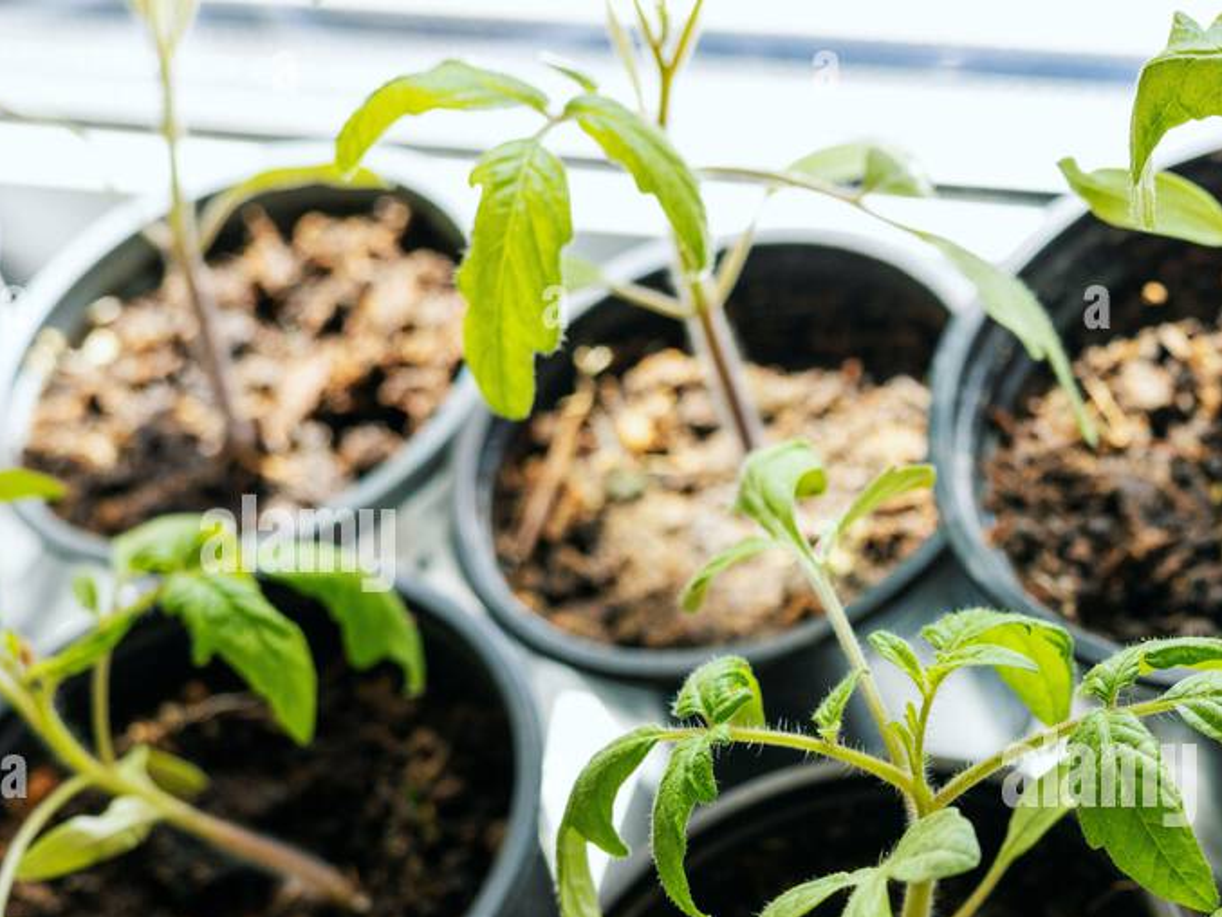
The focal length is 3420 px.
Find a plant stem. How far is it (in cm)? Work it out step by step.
Pixel: (197, 275)
Edge pixels: (154, 37), (233, 459)
Size in pixels = sqrt((233 - 154)^2 + (459 - 37)^2) = 429 px
Real size: about 7.6 cm
Distance = focal length * real size / size in pixels = 3420 * 7.6 / 429 = 60.6 cm
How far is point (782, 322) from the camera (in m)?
0.614
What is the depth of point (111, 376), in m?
0.644
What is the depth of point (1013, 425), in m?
0.570
